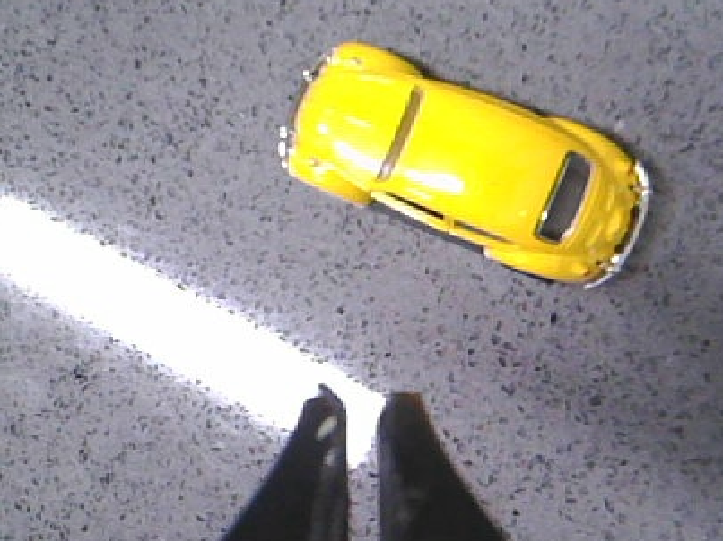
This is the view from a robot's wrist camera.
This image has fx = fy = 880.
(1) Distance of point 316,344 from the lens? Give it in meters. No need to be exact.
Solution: 0.29
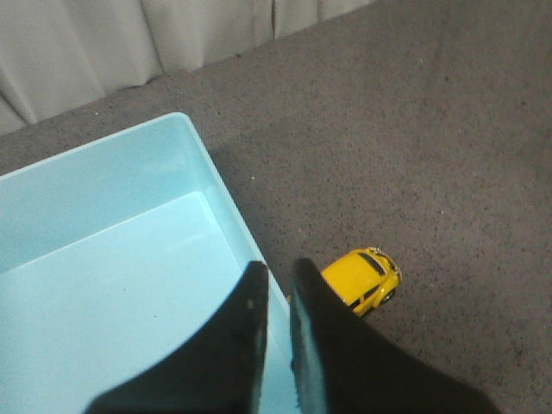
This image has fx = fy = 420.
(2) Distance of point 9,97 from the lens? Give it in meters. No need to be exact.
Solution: 0.50
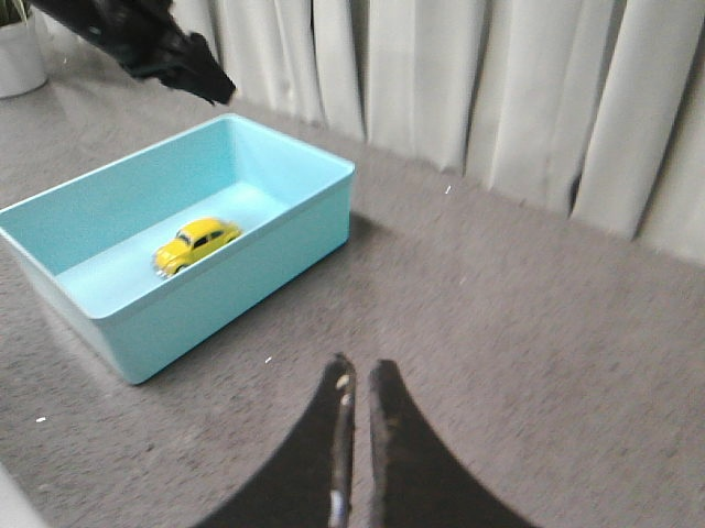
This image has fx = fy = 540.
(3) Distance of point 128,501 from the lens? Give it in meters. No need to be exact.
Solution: 0.42
